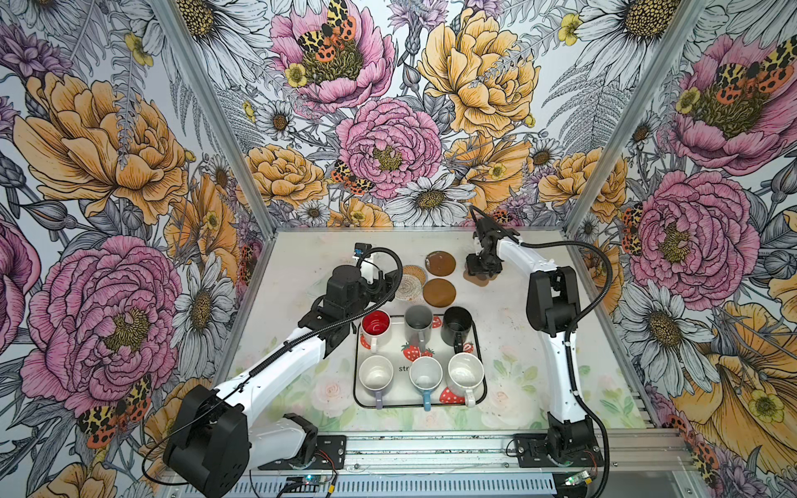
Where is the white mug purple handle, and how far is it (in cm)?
(376, 372), 86.6 cm
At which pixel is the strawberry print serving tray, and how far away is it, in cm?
(400, 374), 87.8 cm
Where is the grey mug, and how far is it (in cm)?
(418, 320), 91.0 cm
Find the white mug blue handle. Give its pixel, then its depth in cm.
(426, 375), 86.5 cm
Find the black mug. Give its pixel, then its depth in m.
(456, 324), 0.948 m
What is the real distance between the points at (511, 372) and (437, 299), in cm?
30.6
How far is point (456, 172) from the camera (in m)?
1.094
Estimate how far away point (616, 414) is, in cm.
81.1
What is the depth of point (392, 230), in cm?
129.6
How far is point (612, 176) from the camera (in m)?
1.044
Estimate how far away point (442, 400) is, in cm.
82.5
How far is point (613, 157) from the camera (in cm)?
101.1
